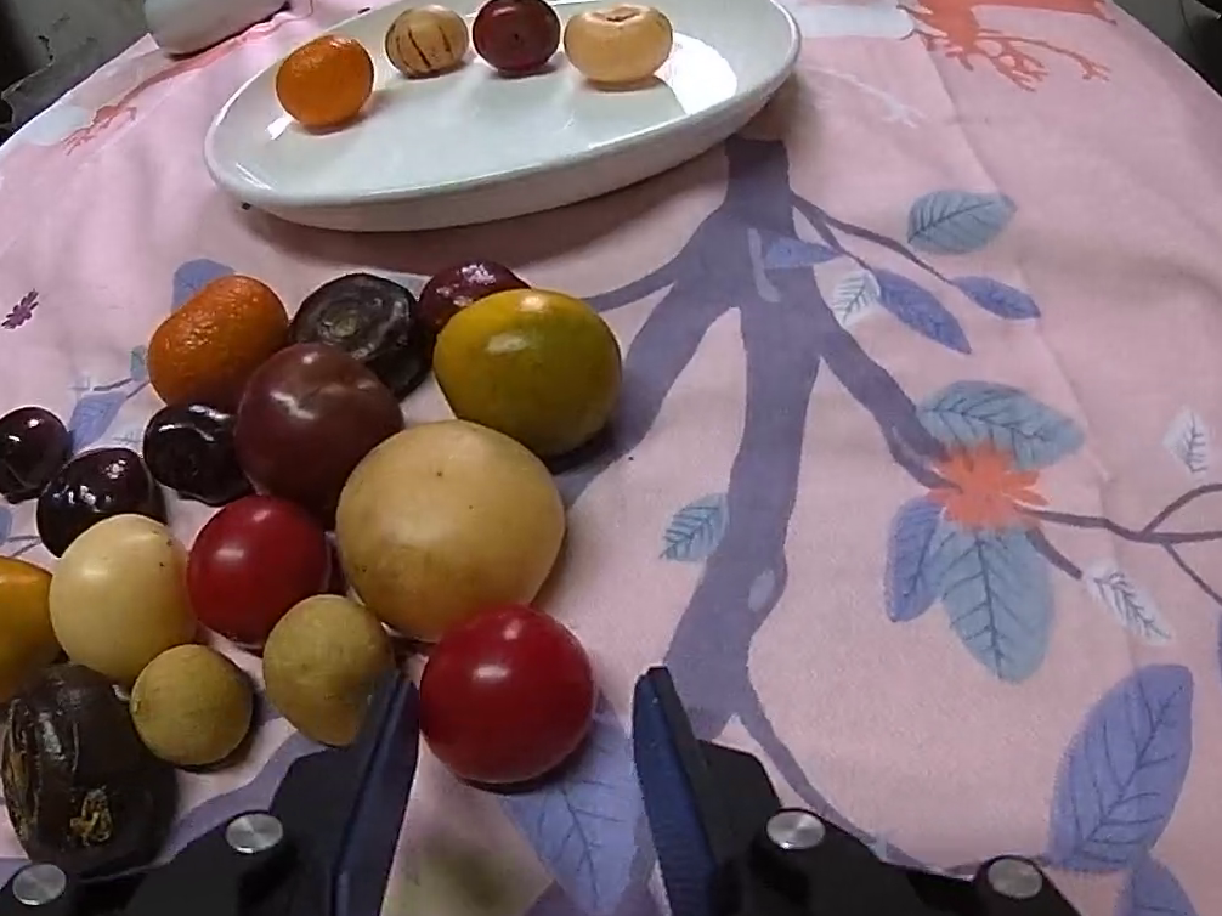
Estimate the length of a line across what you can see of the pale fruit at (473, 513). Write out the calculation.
Physical size ≈ 4.4 cm
Endpoints: (344, 564), (553, 482)
Size in pixels = √((553 − 344)² + (564 − 482)²) = 225 px
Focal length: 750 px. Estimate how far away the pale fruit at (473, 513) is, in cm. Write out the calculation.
Depth = focal length × physical size ÷ size in pixels = 750 × 4.4 ÷ 225 = 14.7 cm
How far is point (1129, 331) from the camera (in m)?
0.159
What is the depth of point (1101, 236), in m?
0.177
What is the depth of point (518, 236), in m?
0.233
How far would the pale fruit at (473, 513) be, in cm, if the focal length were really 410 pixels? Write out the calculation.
Depth = focal length × physical size ÷ size in pixels = 410 × 4.4 ÷ 225 = 8.0 cm
